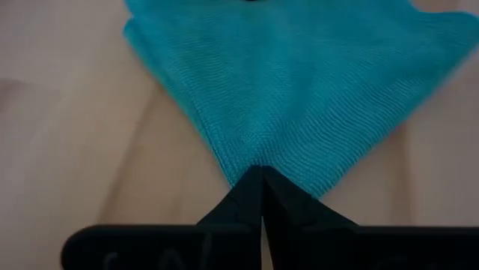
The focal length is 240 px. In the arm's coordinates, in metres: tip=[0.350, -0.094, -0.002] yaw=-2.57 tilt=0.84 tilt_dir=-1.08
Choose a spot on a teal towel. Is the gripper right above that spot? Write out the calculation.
Teal towel: pixel (295, 77)
Where the gripper would land: (261, 184)
Error right in the picture ≈ 0.020 m
Error up in the picture ≈ 0.056 m
Picture right, in the arm's axes = (cos(yaw), sin(yaw)) = (cos(-2.57), sin(-2.57)) = (-0.841, -0.541)
Picture up, in the arm's axes = (-sin(yaw), cos(yaw)) = (0.541, -0.841)
Move = error right * picture right + error up * picture up = 0.020 * (-0.841, -0.541) + 0.056 * (0.541, -0.841) = (0.013, -0.058) m
New position = tip + move = (0.350, -0.094) + (0.013, -0.058) = (0.363, -0.152) m
Distance to move = sqrt(0.013^2 + (-0.058)^2) = 0.059 m
Lined up (within 0.02 m)? 0.059 >= 0.02, so no
